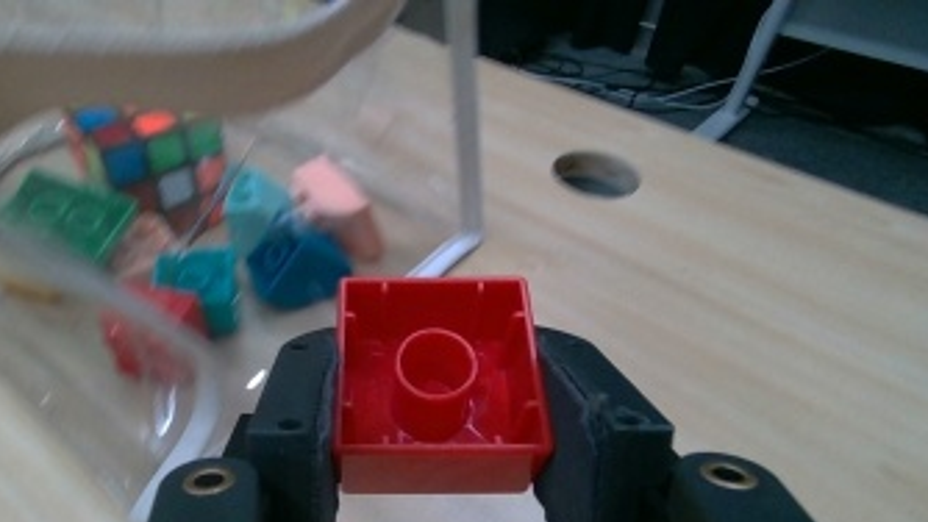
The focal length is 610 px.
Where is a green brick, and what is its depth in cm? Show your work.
Position in the image: (65, 215)
Edges: (21, 188), (122, 235)
Apparent size = √((122 − 21)² + (235 − 188)²) = 111 px
Physical size ≈ 4.7 cm
Distance = focal length × physical size ÷ apparent size = 610 × 4.7 ÷ 111 = 25.8 cm
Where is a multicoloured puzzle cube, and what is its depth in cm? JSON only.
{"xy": [148, 148], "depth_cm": 25.8}
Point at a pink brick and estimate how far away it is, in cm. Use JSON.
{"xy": [337, 201], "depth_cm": 27.2}
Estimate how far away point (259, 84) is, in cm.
12.3
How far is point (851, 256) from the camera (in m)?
0.304
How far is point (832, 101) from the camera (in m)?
1.694
